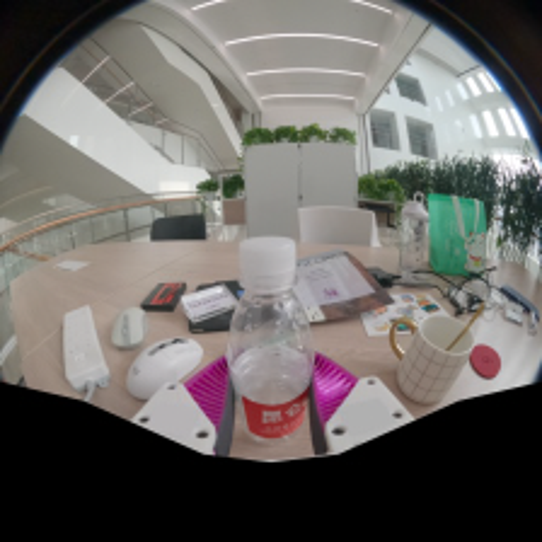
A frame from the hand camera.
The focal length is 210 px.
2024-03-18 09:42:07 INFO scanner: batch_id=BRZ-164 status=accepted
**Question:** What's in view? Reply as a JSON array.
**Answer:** ["clear bottle with a white cap", "mug", "power strip", "computer mice", "green bag", "flat red disc", "cables", "chairs", "plants", "table"]

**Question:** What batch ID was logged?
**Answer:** The logged batch ID is BRZ-164.

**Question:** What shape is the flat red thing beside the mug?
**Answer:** It is round, like a disc.

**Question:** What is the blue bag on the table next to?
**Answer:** The bag is green, not blue, and it stands next to a clear bottle.

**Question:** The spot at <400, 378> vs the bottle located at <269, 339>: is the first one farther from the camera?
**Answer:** Yes

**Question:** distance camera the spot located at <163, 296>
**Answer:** 15.7 inches

